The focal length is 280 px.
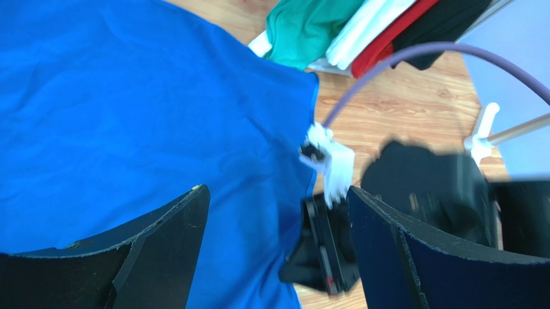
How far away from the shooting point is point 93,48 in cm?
35.9

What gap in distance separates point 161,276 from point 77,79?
0.352 meters

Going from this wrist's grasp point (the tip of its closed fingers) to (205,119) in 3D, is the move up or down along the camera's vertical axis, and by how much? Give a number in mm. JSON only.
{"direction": "up", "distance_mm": 72}

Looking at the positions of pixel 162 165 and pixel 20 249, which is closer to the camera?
pixel 20 249

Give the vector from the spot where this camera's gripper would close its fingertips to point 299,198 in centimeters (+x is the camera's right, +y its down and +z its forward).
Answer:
(3.1, 4.4, 26.9)

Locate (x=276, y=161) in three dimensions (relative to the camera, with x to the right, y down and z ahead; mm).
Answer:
(-4, 7, 422)

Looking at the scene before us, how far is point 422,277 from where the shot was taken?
0.233 feet

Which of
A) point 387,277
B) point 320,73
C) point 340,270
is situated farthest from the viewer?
point 320,73

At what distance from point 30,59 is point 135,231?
1.220ft

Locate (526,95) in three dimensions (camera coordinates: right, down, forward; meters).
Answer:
(0.633, -0.159, 0.706)

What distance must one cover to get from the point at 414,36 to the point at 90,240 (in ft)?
1.428

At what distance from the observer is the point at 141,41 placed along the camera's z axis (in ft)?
1.284

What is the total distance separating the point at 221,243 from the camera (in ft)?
1.141

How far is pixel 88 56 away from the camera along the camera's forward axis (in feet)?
1.159

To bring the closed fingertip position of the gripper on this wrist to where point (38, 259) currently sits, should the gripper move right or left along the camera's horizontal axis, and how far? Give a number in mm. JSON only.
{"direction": "left", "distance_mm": 37}

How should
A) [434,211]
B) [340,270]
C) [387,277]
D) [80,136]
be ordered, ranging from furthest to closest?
[80,136] > [340,270] > [434,211] > [387,277]

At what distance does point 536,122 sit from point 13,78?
84.0cm

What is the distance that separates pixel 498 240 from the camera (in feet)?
0.639

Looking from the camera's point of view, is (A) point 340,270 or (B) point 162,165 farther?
(B) point 162,165

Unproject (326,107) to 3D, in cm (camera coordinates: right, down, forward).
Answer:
(8.7, -9.1, 50.6)

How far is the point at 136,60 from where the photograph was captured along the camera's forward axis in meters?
0.379

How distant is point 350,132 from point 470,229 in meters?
0.345

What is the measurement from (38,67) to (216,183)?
0.817 feet

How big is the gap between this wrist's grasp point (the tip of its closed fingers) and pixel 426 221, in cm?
10.0

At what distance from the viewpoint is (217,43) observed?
44.4cm

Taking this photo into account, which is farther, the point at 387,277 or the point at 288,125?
the point at 288,125

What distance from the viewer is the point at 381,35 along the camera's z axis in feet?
1.332
